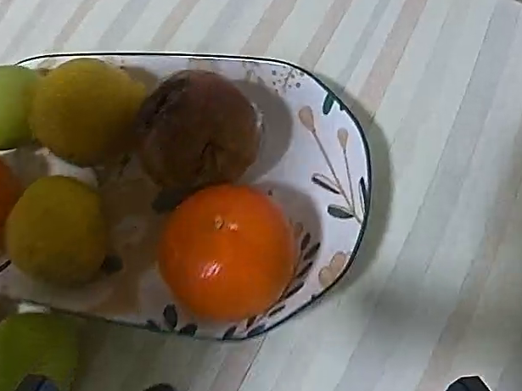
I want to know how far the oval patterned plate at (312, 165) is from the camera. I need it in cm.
28.5 centimetres
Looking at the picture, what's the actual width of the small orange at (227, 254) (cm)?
6.2 centimetres
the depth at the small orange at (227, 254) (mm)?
229 millimetres
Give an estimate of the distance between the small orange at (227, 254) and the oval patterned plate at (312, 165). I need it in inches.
3.3 inches
